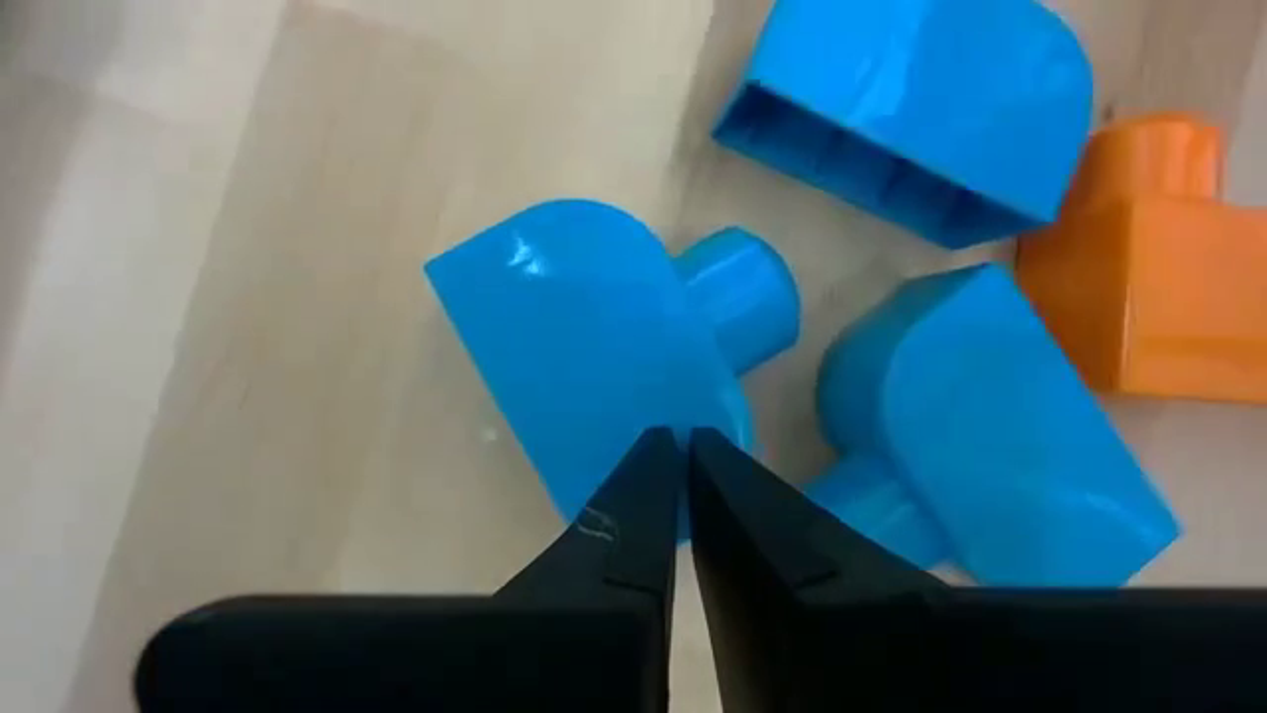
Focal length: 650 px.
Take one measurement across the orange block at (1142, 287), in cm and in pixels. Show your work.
Physical span ≈ 5.6 cm
Endpoints: (1142, 119), (1142, 393)
Apparent span = 393 − 119 = 274 px
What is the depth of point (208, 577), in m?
0.136
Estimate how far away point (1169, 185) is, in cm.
12.3
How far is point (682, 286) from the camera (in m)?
0.111
